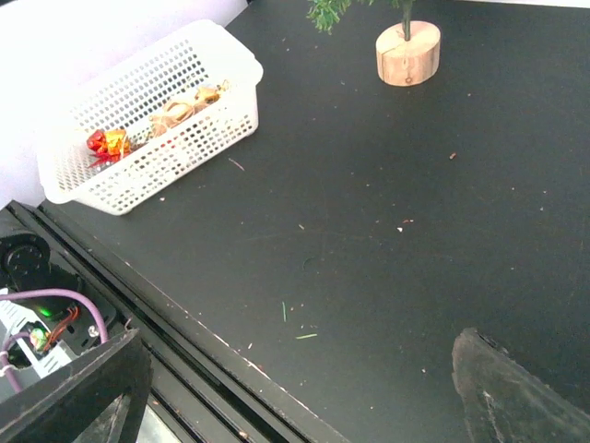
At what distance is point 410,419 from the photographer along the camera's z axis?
327 millimetres

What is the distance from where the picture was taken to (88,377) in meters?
0.07

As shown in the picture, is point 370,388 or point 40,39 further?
point 40,39

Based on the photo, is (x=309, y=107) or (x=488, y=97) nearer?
(x=488, y=97)

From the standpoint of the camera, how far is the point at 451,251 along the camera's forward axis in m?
0.40

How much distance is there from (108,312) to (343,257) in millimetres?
315

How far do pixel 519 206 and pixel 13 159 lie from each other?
0.82 m

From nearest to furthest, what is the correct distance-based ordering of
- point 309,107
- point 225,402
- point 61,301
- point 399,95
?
point 225,402 → point 61,301 → point 399,95 → point 309,107

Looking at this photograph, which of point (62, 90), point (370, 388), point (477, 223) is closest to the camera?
point (370, 388)

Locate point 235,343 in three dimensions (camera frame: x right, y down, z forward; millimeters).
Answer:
(-64, 138, 412)

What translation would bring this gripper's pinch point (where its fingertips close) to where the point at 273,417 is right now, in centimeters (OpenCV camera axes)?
(-2.1, 16.6, 27.0)

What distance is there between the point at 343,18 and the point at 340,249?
52.0 centimetres

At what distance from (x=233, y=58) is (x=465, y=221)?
1.332 feet

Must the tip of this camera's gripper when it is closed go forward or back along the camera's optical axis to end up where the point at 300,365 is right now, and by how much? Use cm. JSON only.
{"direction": "forward", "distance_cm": 28.4}

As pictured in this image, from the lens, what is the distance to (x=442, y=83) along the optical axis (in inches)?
21.45

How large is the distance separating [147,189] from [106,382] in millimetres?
530

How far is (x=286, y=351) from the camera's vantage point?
0.39 meters

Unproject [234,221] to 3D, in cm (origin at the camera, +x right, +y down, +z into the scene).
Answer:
(-8.0, -0.1, 50.9)

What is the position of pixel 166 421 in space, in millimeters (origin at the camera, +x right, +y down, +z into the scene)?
(-135, 214, 385)

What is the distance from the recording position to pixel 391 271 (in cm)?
40.8

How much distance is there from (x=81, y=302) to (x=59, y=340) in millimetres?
56

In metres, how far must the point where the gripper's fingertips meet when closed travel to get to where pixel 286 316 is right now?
0.33

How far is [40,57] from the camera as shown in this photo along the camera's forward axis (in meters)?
0.63

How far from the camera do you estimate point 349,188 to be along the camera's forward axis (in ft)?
1.59

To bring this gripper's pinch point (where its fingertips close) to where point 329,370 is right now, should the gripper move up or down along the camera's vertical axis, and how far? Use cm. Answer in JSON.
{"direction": "down", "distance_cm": 11.8}

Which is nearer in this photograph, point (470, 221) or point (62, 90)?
point (470, 221)

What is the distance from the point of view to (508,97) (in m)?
0.50
